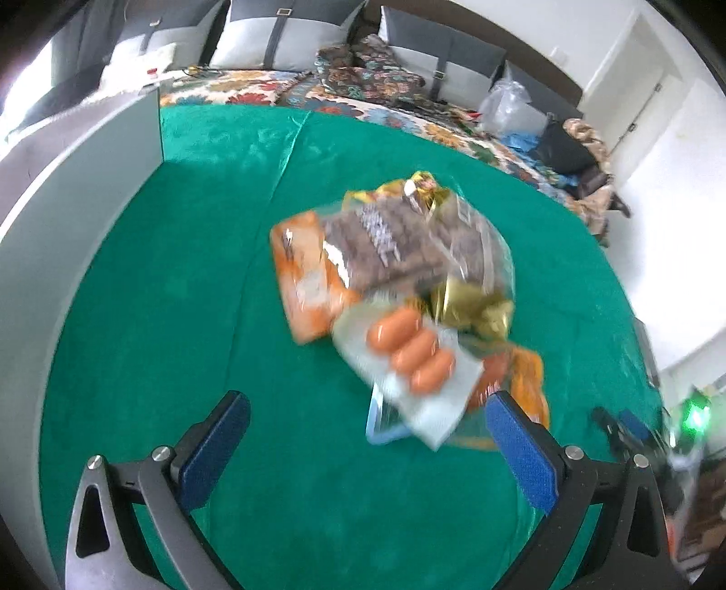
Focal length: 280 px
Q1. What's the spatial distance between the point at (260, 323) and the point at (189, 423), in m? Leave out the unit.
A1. 0.080

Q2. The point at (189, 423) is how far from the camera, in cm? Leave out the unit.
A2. 13.1

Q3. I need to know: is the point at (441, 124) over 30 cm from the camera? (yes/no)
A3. Yes

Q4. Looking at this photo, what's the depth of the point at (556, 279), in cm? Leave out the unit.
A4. 32.5

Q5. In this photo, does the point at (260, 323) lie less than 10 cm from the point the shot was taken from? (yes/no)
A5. No

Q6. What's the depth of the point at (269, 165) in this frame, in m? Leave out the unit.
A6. 0.267

